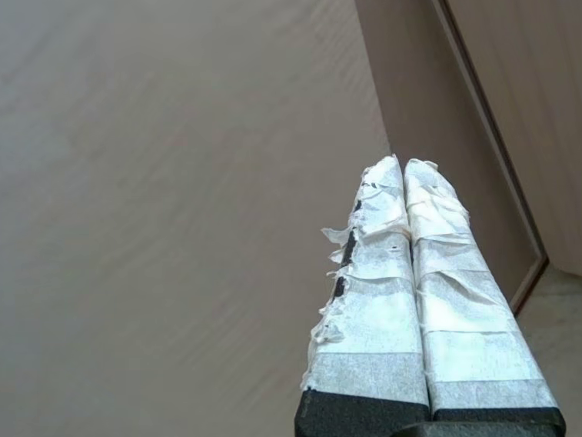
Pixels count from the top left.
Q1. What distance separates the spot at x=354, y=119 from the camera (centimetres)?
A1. Approx. 56.2 centimetres

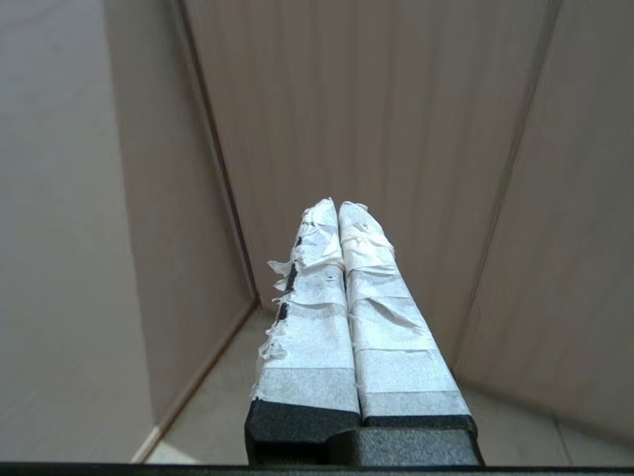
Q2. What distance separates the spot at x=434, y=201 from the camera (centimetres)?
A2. Approx. 56.4 centimetres

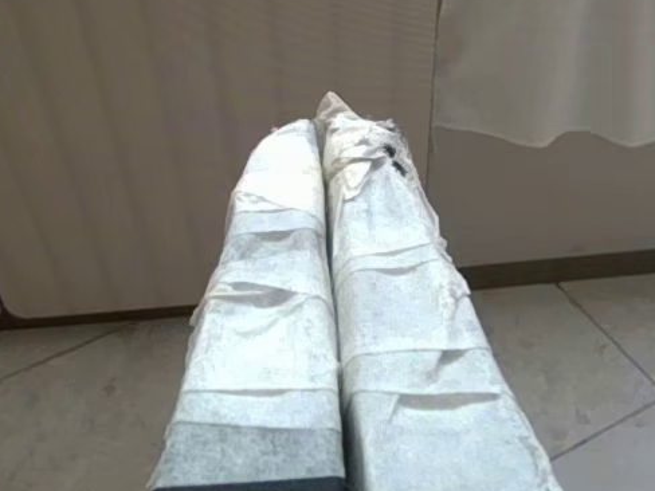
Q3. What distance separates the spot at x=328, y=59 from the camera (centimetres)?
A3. Approx. 64.9 centimetres

